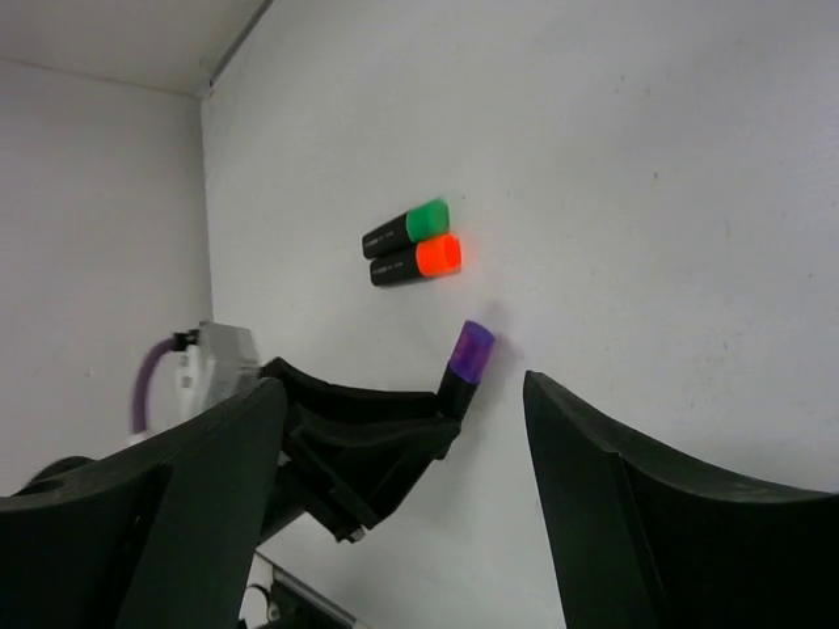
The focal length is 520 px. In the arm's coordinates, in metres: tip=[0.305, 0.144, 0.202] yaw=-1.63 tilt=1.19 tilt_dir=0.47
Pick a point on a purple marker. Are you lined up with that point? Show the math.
Purple marker: at (473, 350)
Going straight down, the gripper lands at: (690, 364)
Error right in the image ~ -0.119 m
Error up in the image ~ 0.008 m
Image right, in the arm's axes = (cos(yaw), sin(yaw)) = (cos(-1.63), sin(-1.63)) = (-0.059, -0.998)
Image up, in the arm's axes = (-sin(yaw), cos(yaw)) = (0.998, -0.059)
Move = error right * image right + error up * image up = -0.119 * (-0.059, -0.998) + 0.008 * (0.998, -0.059) = (0.015, 0.118) m
New position = tip + move = (0.305, 0.144) + (0.015, 0.118) = (0.320, 0.262) m
Distance to move = sqrt(0.015**2 + 0.118**2) = 0.119 m
Lined up (within 0.02 m)? 0.119 >= 0.02, so no
